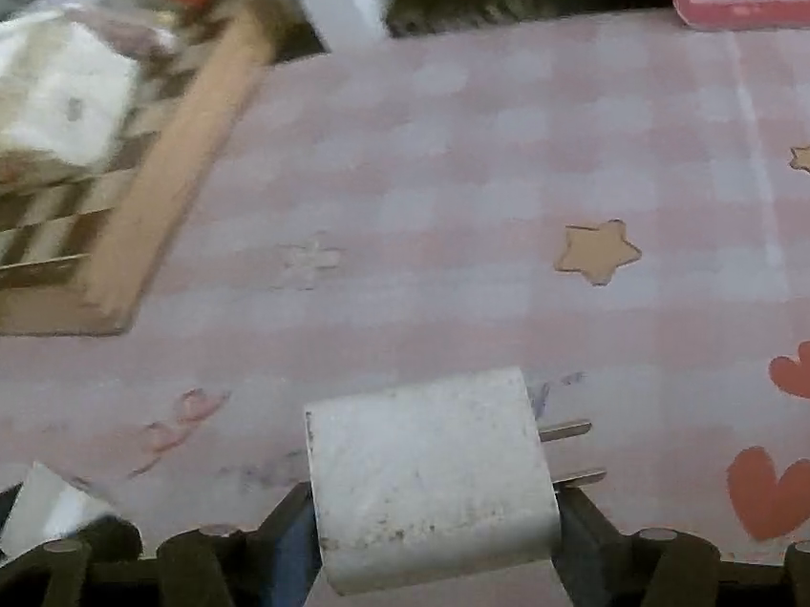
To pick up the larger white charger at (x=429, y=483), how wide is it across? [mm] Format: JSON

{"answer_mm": 44}

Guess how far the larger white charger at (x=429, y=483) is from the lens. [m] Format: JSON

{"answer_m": 0.131}

